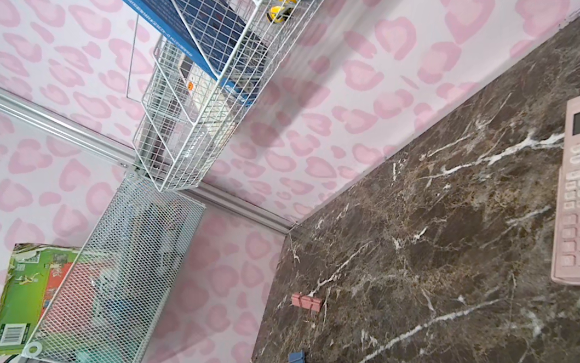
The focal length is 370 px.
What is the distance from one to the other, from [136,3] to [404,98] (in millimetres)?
381

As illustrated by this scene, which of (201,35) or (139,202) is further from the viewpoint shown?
(139,202)

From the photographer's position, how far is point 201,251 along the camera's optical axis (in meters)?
0.961

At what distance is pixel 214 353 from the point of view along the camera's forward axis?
89.4cm

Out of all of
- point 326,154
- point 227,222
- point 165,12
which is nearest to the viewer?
point 165,12

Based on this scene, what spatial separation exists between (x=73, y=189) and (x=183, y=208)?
0.781 ft

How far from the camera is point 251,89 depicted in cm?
47.4

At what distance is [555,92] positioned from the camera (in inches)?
13.49

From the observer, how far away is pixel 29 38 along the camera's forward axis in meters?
0.745

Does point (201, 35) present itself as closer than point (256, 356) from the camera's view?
Yes

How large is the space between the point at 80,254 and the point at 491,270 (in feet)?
2.404

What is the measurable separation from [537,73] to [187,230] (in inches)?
28.51

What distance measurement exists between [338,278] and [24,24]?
67.1cm

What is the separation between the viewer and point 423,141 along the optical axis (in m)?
0.549

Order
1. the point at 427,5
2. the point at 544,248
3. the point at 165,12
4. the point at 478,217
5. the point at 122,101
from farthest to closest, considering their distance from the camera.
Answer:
the point at 122,101 → the point at 427,5 → the point at 165,12 → the point at 478,217 → the point at 544,248

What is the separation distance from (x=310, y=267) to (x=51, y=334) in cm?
45.3

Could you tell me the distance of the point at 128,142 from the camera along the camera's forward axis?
931 millimetres

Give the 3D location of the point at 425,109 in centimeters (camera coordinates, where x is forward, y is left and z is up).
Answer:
(57.5, -22.4, 11.0)

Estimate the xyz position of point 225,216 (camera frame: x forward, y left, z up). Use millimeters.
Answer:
(1013, 159, -86)

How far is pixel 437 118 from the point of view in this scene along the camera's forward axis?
54.3cm

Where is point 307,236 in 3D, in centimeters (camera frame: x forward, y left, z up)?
(85.2, -4.7, -11.8)

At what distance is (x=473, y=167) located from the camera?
41.6 centimetres
